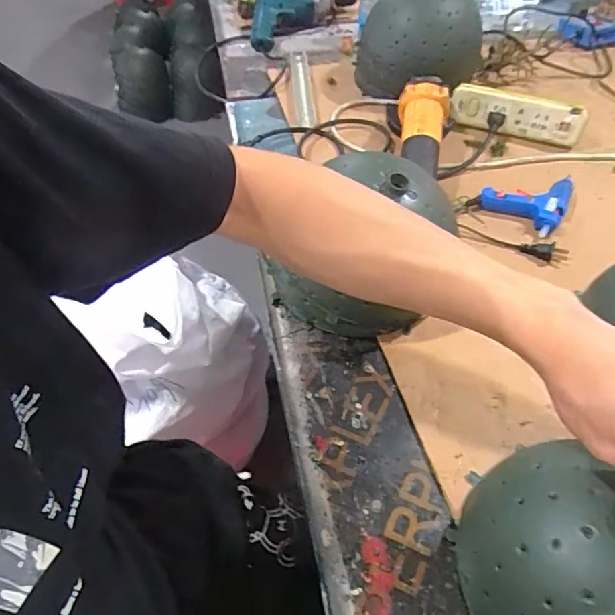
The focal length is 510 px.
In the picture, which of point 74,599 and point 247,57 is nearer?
point 74,599

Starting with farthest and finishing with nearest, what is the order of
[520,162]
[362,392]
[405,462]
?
[520,162] > [362,392] > [405,462]

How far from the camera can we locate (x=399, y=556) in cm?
42.6

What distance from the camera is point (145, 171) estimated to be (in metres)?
0.307

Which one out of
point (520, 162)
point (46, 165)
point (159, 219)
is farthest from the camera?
point (520, 162)

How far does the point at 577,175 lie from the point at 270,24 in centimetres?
72.5

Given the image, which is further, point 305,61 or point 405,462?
point 305,61

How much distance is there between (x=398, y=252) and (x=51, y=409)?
272 mm

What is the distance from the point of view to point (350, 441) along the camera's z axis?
49.5 centimetres

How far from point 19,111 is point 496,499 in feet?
1.345

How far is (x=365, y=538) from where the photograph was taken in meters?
0.436

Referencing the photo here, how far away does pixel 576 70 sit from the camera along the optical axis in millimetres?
1002

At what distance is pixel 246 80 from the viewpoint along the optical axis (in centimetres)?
101.7

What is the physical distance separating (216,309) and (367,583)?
0.546 meters

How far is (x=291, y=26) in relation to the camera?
3.844 ft

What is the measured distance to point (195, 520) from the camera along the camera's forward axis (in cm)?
47.4

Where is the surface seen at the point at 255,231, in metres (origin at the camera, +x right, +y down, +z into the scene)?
(-0.038, -0.055, 0.373)

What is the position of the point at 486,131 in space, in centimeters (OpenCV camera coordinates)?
(28.9, -28.4, 83.0)

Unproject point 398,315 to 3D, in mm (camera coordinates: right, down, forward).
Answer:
(98, 8, 554)

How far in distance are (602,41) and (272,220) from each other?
3.368ft

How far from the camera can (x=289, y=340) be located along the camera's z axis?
57.3 cm

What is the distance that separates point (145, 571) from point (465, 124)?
2.576 ft

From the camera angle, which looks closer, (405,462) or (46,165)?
(46,165)
